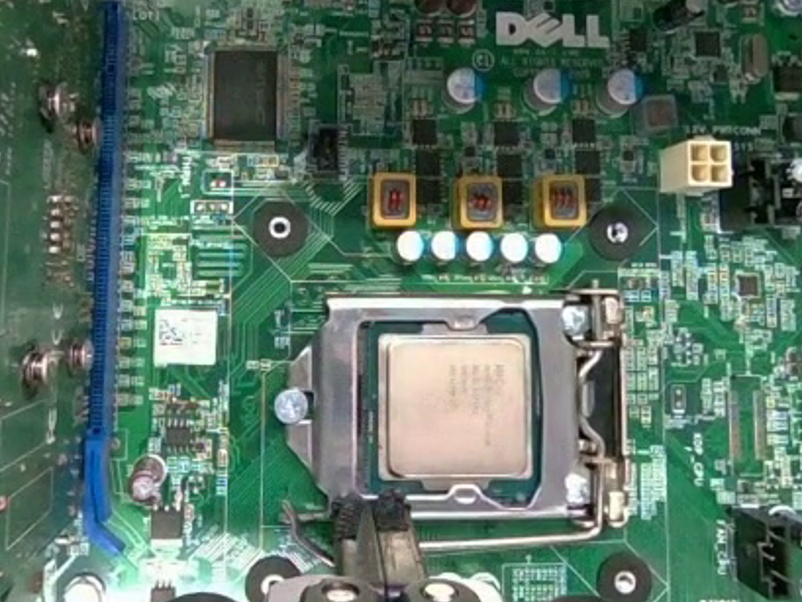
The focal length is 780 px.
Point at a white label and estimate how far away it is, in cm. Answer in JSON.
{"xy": [185, 340], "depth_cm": 16.6}
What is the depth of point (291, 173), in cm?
17.1
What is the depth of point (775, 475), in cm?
17.0
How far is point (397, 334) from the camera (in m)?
0.164
